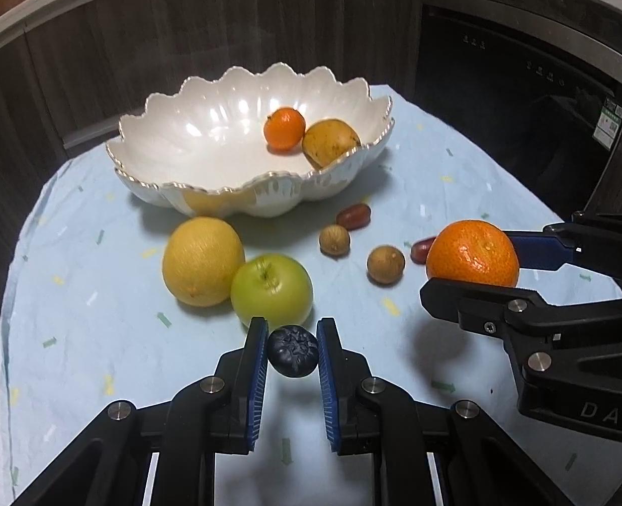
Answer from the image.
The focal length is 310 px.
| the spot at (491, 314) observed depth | 4in. |
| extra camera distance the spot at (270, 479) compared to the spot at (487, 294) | 1in. |
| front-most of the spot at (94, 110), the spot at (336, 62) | The spot at (94, 110). |
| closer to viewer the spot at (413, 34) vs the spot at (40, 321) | The spot at (40, 321). |
